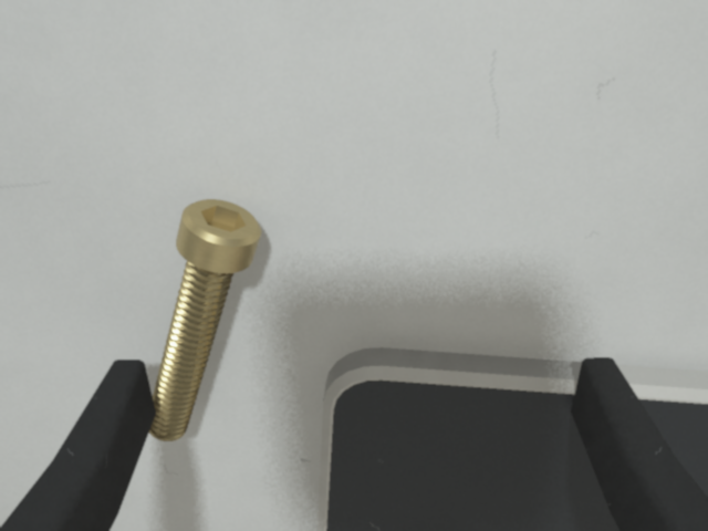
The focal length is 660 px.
By what amount is the surface at <287, 375> deeper than the bolt near <199, 304>?

2.0 centimetres

What's the distance to the phone near <479, 441> from the camera position?

12.3 centimetres

So which is further, the surface at <579, 333> or the surface at <164, 13>?

the surface at <579, 333>

quick q: the surface at <434, 189> under 25 centimetres from the cam?

yes

How far are the phone near <479, 441> and the bolt near <199, 304> from each other?

5.8 centimetres

Could you estimate how far the surface at <9, 297> is from the camera?

12.0 centimetres

